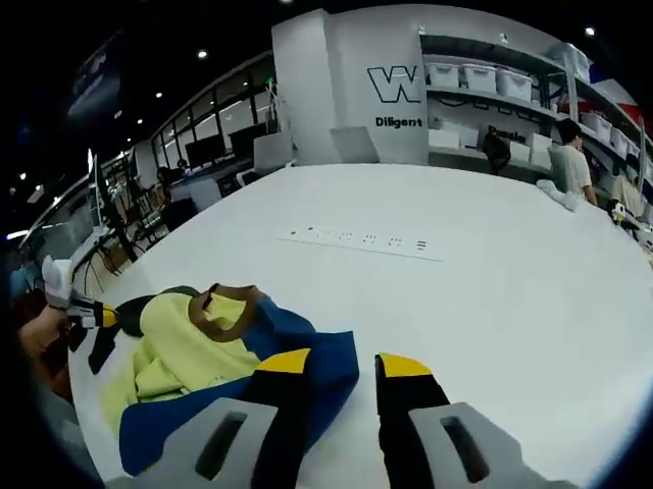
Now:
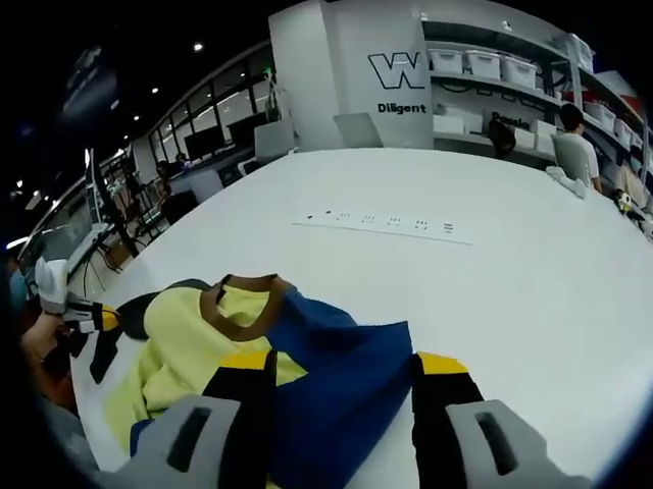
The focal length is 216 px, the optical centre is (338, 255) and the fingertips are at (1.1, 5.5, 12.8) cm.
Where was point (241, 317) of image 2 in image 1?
[222, 321]
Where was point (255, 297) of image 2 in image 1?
[235, 305]
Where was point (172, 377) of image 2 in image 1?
[162, 369]
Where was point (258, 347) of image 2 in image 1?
[236, 347]
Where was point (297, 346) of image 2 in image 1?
[265, 348]
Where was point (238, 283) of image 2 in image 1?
[222, 292]
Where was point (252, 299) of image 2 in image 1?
[232, 306]
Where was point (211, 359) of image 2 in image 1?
[197, 356]
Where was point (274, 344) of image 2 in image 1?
[248, 346]
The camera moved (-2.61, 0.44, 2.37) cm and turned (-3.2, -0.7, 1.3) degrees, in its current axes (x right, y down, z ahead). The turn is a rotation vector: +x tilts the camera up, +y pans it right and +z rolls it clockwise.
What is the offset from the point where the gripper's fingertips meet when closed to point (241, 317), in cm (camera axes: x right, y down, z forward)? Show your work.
Match in image 1: (222, 321)
Lens distortion: too large to triangulate
Depth ≈ 19.5 cm
Right of the camera ≈ -9.8 cm
Down from the camera ≈ 6.2 cm
From the fingertips = (right, down, depth) − fingertips = (-9.8, 6.2, 19.5) − (1.1, 5.5, 12.8) = (-10.9, 0.7, 6.7) cm
If I closed now, would that point be between the fingertips? no
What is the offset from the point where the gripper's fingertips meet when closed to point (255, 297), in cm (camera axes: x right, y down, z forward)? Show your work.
Match in image 1: (235, 305)
Lens distortion: too large to triangulate
Depth ≈ 21.7 cm
Right of the camera ≈ -8.9 cm
Down from the camera ≈ 4.6 cm
From the fingertips = (right, down, depth) − fingertips = (-8.9, 4.6, 21.7) − (1.1, 5.5, 12.8) = (-10.0, -0.9, 8.9) cm
If I closed now, would that point be between the fingertips? no
